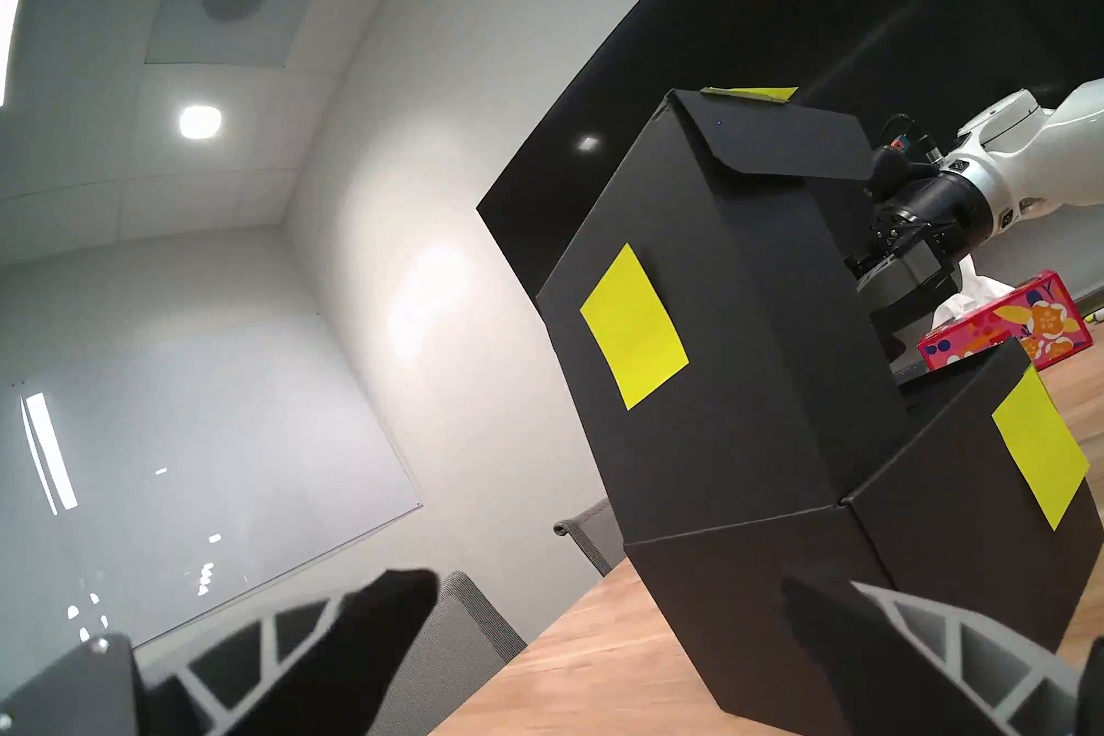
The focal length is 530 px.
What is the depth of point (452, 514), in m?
2.610
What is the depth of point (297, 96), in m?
2.118
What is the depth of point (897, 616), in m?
0.083
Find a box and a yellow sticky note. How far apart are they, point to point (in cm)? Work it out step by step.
Box: pixel (1038, 311), depth ~ 70.0 cm
Yellow sticky note: pixel (627, 319), depth ~ 31.9 cm
Difference in the image plane ~ 61.5 cm
Depth difference = 70.0 - 31.9 = 38.1 cm
Straight-line distance = sqrt(difference in the image plane**2 + depth difference**2) = sqrt(61.5**2 + 38.1**2) = 72.3 cm
